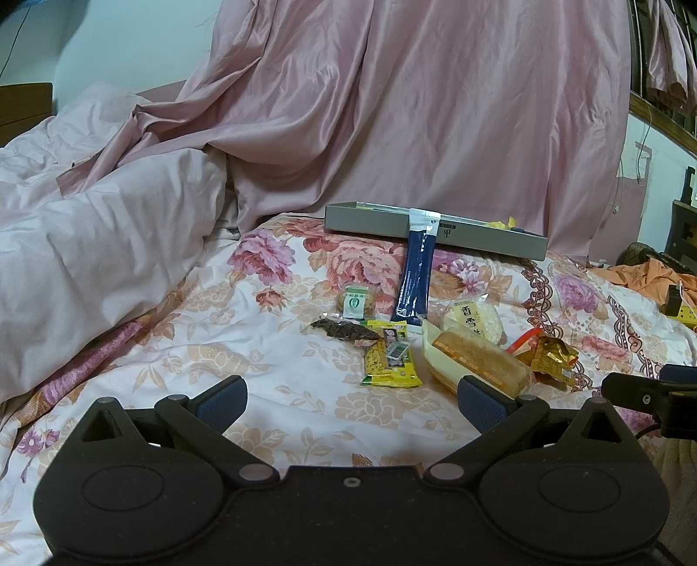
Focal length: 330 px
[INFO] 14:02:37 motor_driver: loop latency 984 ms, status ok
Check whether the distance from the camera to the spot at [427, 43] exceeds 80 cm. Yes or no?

no

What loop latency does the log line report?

The log line reports a loop latency of 984 ms.

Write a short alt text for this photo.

Small wrapped packets scattered on a flowery bedcover in front of a robot gripper.

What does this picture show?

A black two-jawed gripper faces a bed with a floral cover, where several small packets and a shallow grey tray lie in front of a pink curtain.

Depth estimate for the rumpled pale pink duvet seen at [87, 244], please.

about 26 cm

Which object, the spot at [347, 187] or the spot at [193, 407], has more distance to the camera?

the spot at [347, 187]

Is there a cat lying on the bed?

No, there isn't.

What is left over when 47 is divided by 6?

The remainder is 5.

